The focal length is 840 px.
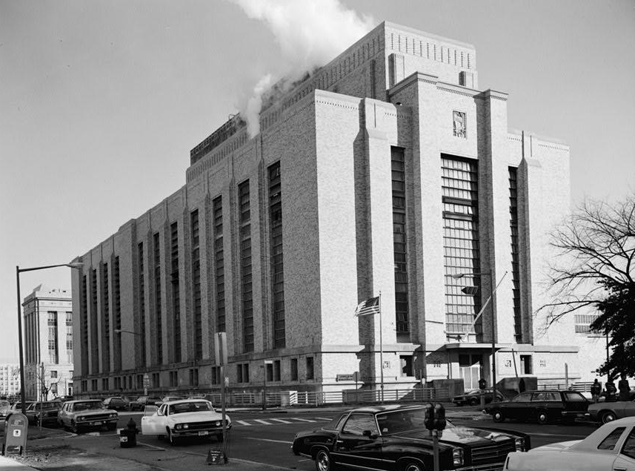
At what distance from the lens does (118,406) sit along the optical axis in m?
62.6

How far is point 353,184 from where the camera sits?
5847cm

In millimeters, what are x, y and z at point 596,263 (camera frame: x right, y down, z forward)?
(9378, 947, 28124)

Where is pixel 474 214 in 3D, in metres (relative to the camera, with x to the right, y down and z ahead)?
(11.40, -1.51, 60.75)

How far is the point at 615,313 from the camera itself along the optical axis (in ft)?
85.5

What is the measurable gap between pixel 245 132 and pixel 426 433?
2525 inches

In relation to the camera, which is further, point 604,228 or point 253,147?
point 253,147

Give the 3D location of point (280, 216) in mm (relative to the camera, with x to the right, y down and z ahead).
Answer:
(-2824, -1469, 63921)

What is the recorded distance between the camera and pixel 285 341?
61.8 meters

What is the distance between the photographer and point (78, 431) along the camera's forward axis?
33.1 m

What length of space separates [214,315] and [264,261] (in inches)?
469

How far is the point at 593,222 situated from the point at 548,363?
39238 millimetres

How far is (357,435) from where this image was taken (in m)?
15.9

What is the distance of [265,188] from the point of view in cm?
6502

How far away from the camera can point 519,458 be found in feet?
40.0

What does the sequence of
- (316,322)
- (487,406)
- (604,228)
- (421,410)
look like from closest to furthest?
1. (421,410)
2. (604,228)
3. (487,406)
4. (316,322)

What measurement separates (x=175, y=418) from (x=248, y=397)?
127 ft

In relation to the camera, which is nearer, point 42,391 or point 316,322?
point 316,322

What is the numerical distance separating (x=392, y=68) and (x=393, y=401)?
2450 cm

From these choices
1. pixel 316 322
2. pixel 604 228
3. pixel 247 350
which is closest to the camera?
pixel 604 228

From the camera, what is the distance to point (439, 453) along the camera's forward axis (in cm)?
1354

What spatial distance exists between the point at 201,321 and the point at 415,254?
2737cm

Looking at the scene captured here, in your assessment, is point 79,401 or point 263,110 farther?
point 263,110
